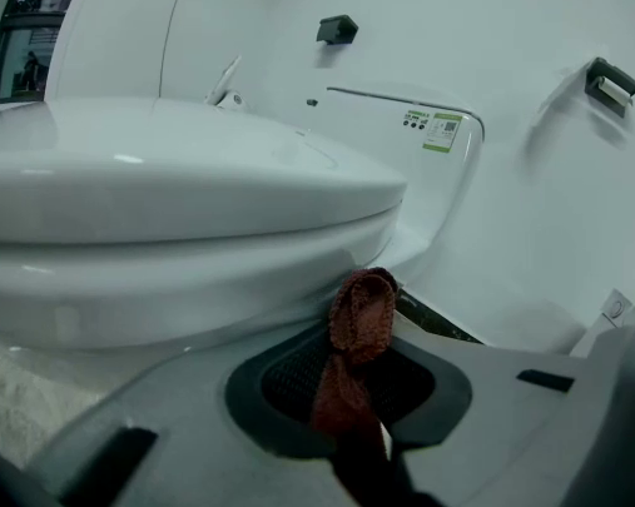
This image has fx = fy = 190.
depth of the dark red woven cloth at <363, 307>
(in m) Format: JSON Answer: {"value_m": 0.098}
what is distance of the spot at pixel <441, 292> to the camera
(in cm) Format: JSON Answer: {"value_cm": 59.5}
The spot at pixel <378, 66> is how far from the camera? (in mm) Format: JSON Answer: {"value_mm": 526}
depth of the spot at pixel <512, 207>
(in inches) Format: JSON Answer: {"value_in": 15.1}
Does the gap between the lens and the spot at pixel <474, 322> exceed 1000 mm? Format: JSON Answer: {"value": false}
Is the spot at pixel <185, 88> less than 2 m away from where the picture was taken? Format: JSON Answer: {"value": true}
